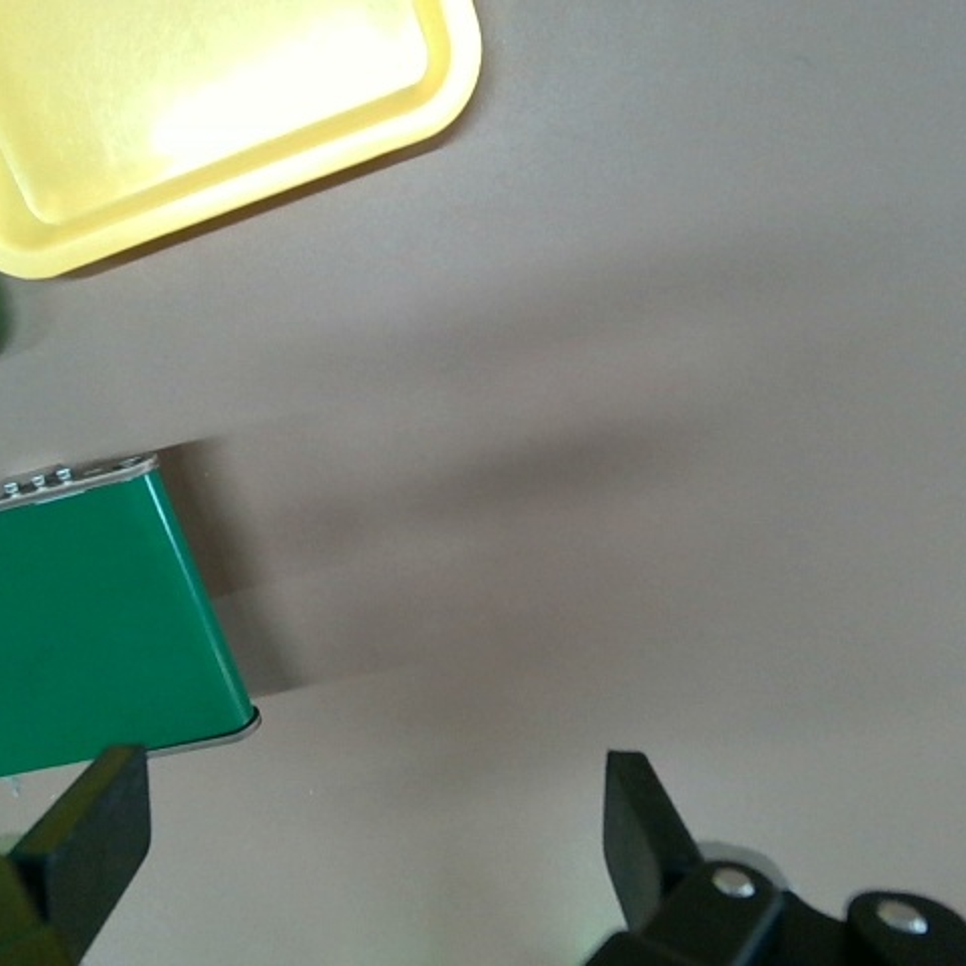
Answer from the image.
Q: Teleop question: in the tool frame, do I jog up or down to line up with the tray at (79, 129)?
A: up
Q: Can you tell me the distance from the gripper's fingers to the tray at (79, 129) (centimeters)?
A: 36.1cm
